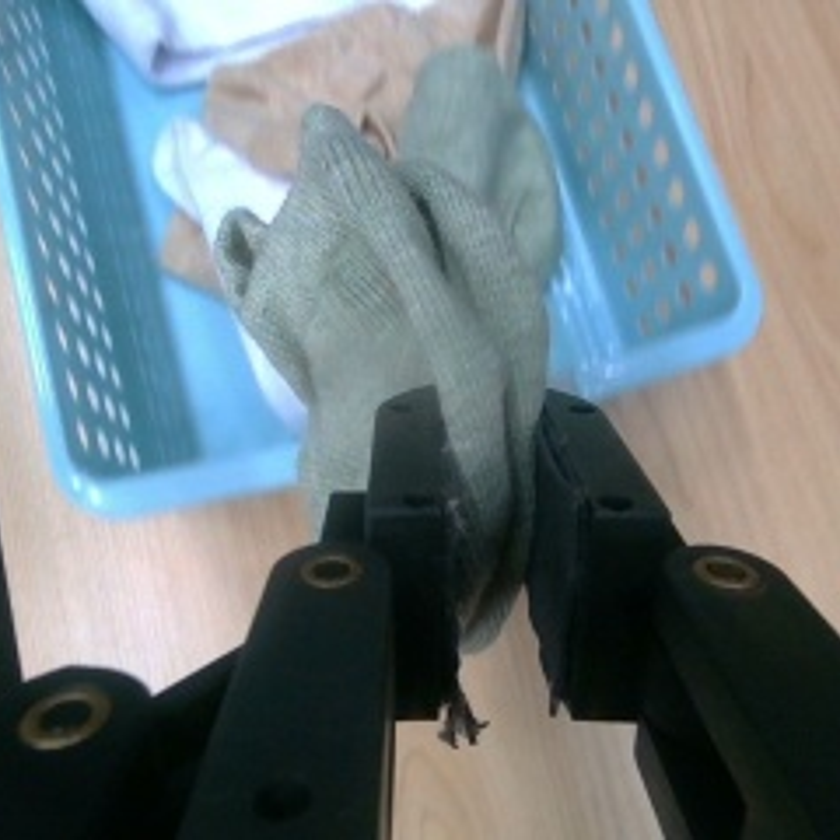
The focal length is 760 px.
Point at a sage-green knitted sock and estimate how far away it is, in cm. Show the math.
Position in the image: (379, 288)
Edge pixels: (311, 114), (510, 604)
Size in the image = sqrt((510 - 311)**2 + (604 - 114)**2) = 529 px
True size ~ 8.1 cm
Distance from the camera = focal length * true size / size in the image = 760 * 8.1 / 529 = 11.6 cm
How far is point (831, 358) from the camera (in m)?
0.319
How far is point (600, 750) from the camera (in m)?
0.278
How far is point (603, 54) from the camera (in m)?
0.271
